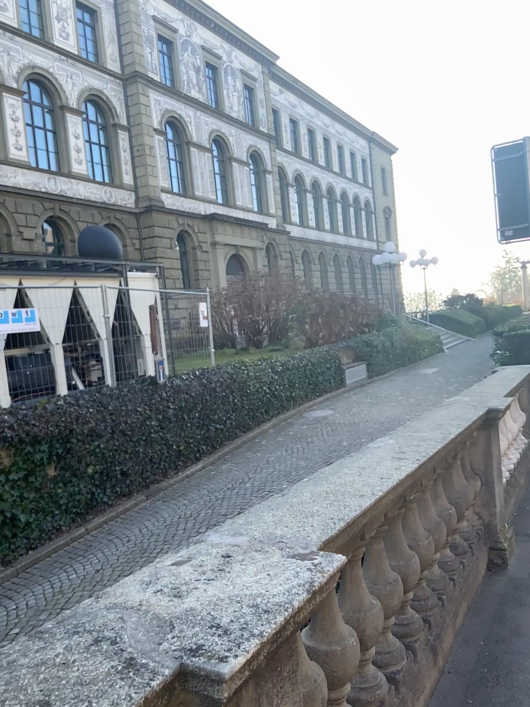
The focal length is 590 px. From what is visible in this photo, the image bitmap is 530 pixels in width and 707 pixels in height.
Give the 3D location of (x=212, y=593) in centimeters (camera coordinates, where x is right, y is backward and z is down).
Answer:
(-10, -117, 49)

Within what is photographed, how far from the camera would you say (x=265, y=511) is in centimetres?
168

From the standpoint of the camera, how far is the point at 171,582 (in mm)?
1235

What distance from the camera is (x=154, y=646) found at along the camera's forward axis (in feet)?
3.29

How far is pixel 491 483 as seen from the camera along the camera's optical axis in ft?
12.7

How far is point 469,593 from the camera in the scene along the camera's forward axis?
3273mm

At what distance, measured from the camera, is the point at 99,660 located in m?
0.96

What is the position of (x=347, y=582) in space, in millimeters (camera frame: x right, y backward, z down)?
(291, -2045, 819)

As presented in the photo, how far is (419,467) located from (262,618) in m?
1.29

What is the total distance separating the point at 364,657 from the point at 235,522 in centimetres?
89

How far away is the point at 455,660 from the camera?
2.80 meters

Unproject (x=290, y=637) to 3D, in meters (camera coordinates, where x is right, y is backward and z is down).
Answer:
(0.06, -1.31, 0.65)

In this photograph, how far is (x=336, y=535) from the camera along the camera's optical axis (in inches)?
69.3

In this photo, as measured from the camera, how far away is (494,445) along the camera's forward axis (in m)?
3.91
